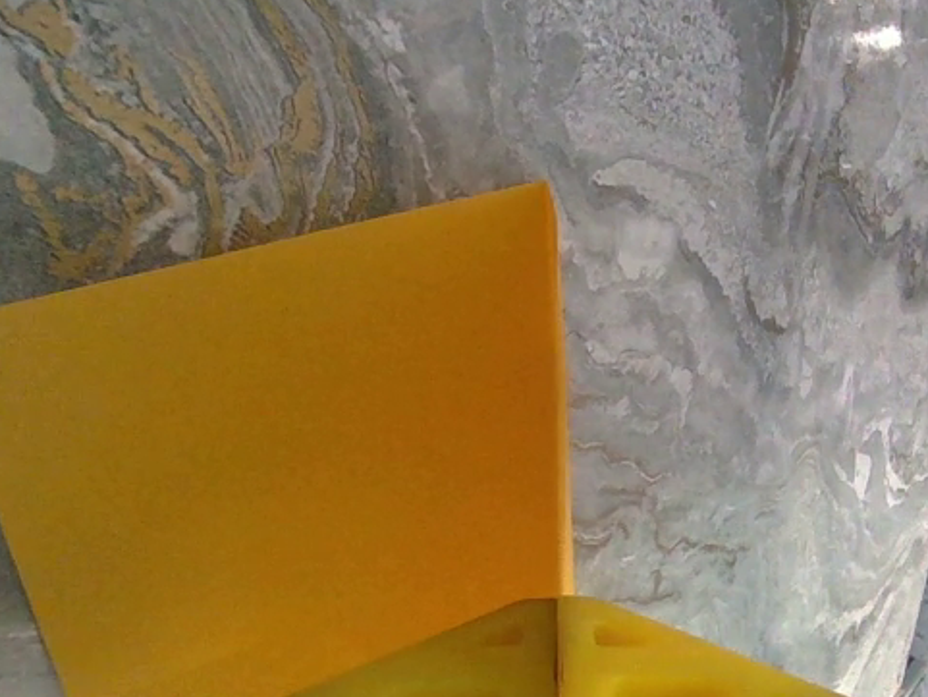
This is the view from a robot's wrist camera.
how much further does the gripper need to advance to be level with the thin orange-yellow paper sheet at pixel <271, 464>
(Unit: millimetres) Approximately 19 mm.
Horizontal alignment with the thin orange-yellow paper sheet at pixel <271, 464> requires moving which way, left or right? Easy: left.
